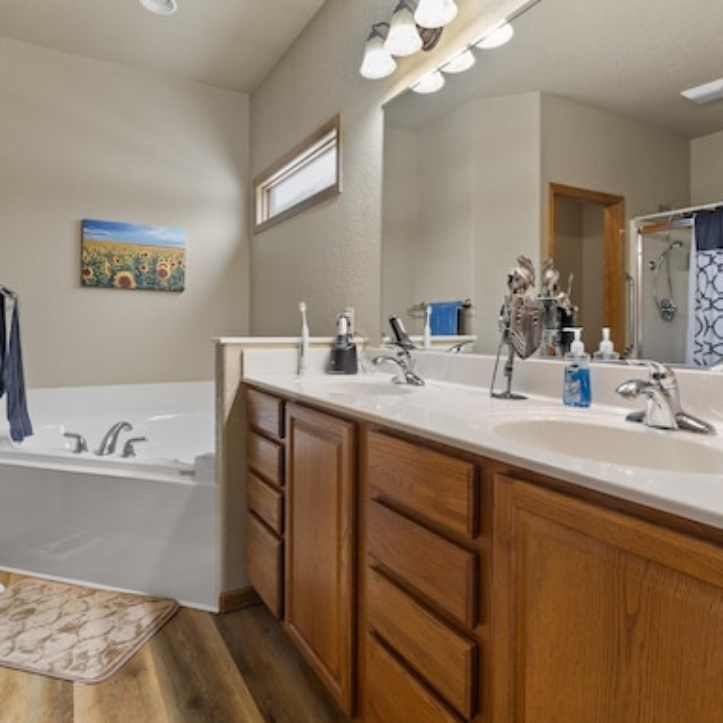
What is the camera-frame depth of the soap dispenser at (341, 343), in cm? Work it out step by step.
Edge pixels: (343, 312), (343, 375)
Physical size parallel to the image plane ~ 24.5 cm
Apparent size = 375 - 312 = 63 px
Focal length ~ 520 px
Distance = focal length * physical size / apparent size = 520 * 24.5 / 63 = 202.2 cm
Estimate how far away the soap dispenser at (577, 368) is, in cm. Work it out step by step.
Edge pixels: (577, 327), (577, 408)
Physical size parallel to the image plane ~ 19.0 cm
Apparent size = 408 - 327 = 81 px
Distance = focal length * physical size / apparent size = 520 * 19.0 / 81 = 122.0 cm
